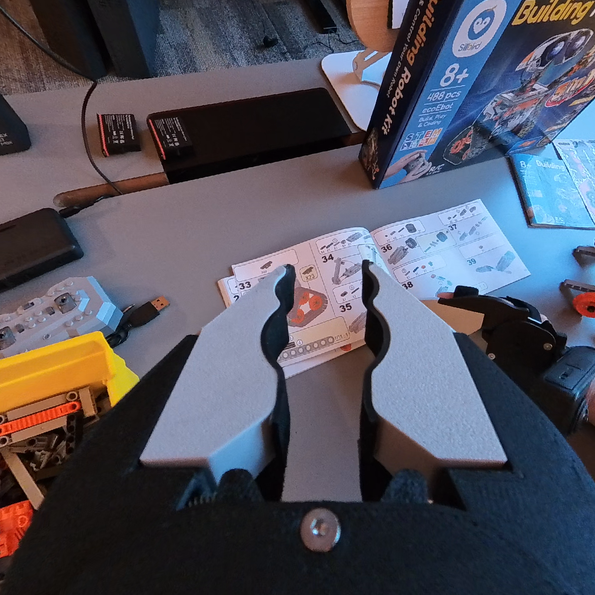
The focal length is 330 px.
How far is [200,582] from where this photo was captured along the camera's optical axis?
4.7cm

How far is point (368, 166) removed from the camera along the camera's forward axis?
426 millimetres

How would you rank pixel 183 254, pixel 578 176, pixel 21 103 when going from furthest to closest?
pixel 578 176
pixel 21 103
pixel 183 254

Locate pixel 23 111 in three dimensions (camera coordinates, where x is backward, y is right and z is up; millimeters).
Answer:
(-434, -323, 222)

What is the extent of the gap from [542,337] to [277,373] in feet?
0.860

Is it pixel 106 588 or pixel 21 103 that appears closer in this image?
pixel 106 588

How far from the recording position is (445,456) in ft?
0.201

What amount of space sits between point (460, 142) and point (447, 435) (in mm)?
437

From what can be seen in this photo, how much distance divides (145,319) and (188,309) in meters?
0.040

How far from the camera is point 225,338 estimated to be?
0.095 metres

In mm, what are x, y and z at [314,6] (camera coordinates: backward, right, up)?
(-1665, 94, 1459)

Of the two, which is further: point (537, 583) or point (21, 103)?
point (21, 103)

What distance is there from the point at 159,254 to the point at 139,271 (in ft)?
0.090

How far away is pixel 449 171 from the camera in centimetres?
45.7

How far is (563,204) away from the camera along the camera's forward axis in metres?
0.447

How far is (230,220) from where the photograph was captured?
40.0 centimetres

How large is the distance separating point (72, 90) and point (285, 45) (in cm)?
148.6

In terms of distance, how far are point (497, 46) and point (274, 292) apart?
1.099ft

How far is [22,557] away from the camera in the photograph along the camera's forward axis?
56 mm

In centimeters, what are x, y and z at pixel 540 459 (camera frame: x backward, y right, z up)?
(-5.9, 4.6, -3.0)

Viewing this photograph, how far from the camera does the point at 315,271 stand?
14.81 inches

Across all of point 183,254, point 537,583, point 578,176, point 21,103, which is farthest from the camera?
point 578,176

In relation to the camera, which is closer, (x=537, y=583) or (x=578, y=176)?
(x=537, y=583)
